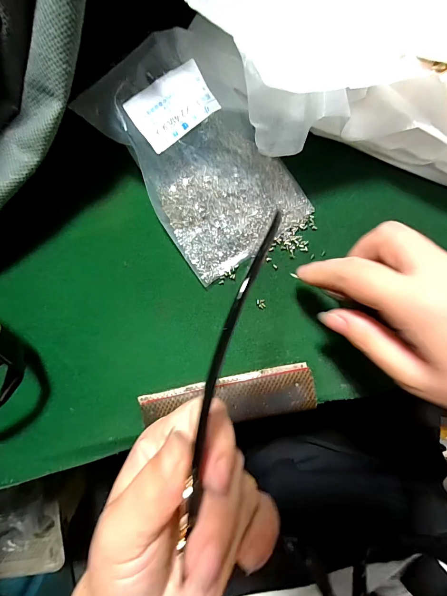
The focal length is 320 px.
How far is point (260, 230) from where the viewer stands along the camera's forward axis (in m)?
0.215

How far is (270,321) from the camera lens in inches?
8.80

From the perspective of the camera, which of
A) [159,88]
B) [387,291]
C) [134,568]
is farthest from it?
[159,88]

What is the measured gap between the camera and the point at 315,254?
8.73 inches

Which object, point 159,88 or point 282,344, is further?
point 282,344

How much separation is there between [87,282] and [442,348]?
0.205 meters

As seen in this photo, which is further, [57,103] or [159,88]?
[159,88]

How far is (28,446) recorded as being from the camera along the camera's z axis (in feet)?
0.713

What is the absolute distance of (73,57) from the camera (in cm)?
15.1

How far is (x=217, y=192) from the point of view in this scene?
0.685ft

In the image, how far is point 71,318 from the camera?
21.7 centimetres

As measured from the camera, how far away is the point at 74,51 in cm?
14.9

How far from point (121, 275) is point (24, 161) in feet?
0.273

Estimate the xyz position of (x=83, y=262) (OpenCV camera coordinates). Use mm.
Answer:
(-94, -24, 217)

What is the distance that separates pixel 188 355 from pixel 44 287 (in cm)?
10.6

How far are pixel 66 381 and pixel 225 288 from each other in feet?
0.414

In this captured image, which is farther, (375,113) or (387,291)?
(375,113)

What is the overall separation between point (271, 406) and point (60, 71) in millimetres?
223

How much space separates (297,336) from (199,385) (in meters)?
0.076

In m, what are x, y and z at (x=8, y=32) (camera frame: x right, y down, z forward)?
(-0.098, -0.122, 0.148)

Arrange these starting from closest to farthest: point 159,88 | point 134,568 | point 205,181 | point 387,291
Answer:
point 134,568, point 387,291, point 159,88, point 205,181

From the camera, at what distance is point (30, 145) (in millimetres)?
170

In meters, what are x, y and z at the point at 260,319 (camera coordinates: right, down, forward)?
(0.025, 0.015, 0.223)
